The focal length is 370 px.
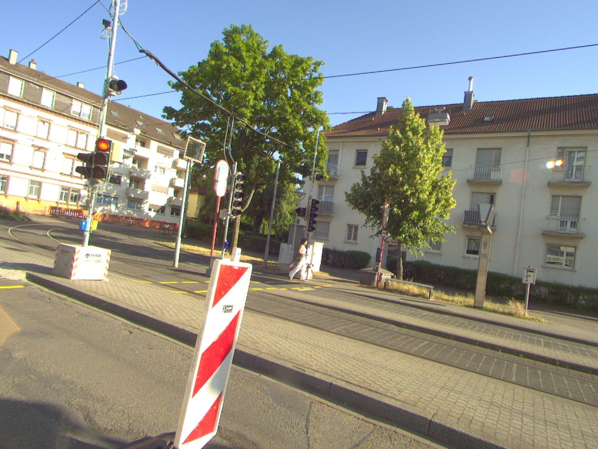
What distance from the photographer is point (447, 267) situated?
68.9ft

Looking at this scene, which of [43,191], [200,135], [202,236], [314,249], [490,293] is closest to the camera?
[314,249]

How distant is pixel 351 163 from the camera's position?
29.6 m

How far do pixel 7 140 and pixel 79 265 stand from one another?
43194 mm

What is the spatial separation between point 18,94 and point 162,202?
20.0m

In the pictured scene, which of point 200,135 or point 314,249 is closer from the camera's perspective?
point 314,249

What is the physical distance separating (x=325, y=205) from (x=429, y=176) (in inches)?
650

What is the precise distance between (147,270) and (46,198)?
132 ft

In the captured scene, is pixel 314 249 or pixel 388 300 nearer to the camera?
pixel 388 300

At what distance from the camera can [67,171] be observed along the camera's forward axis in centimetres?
4543

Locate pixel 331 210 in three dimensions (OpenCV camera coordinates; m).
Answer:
(2.66, -1.08, 29.63)

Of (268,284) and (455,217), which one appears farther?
(455,217)

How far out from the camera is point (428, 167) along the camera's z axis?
13195 mm

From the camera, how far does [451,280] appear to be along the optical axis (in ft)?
68.8

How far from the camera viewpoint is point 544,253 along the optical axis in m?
21.8

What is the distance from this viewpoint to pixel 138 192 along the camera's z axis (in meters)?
51.5

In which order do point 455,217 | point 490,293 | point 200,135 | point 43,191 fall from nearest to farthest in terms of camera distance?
point 490,293
point 200,135
point 455,217
point 43,191

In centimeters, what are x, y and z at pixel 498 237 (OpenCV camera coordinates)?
(1295, 83, 2331)

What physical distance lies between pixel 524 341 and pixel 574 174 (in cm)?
1784

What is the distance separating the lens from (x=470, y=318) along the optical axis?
35.3 ft

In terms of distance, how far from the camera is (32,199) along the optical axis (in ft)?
139

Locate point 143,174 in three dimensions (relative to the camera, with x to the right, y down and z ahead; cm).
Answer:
(-2126, -652, 5190)

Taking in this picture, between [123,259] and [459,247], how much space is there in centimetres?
2039
